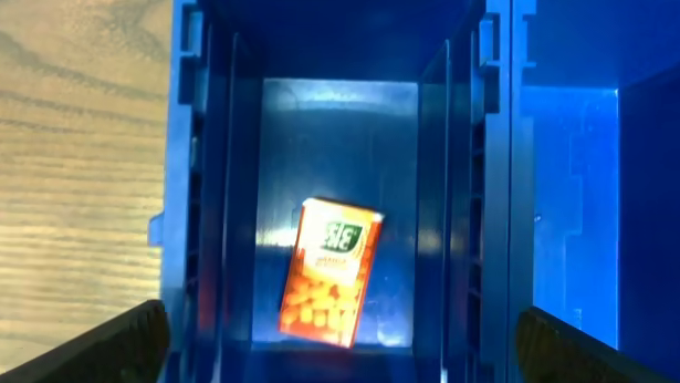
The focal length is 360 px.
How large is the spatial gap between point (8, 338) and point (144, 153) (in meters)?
0.118

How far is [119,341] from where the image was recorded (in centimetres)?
7.9

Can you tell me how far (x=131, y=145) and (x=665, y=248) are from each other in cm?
25.6

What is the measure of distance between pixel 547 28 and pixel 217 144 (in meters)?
0.125

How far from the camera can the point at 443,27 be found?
0.426 ft

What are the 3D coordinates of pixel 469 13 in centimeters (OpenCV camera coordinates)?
(4.2, -5.8, 11.7)

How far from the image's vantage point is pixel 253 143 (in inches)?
6.67

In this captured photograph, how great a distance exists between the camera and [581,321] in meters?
0.178

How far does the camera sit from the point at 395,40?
140 millimetres

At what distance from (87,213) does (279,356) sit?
125 millimetres

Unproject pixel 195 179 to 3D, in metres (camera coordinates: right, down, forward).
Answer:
(-0.044, -0.003, 0.107)

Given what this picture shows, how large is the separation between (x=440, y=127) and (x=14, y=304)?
23.0 centimetres

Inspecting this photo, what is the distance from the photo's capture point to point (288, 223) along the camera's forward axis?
0.180 metres

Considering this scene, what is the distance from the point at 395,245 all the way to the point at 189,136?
0.113m

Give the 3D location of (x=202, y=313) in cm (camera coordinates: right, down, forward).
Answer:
(-4.4, 4.0, 11.5)

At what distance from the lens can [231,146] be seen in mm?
139

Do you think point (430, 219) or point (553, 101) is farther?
point (553, 101)

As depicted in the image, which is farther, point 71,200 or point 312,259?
point 71,200

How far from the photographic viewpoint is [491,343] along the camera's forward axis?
100 mm

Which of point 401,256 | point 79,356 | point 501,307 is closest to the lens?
point 79,356

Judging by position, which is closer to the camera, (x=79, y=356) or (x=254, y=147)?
(x=79, y=356)

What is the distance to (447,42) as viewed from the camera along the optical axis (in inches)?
5.41

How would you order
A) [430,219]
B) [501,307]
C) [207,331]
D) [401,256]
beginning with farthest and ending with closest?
[401,256] > [430,219] > [207,331] > [501,307]
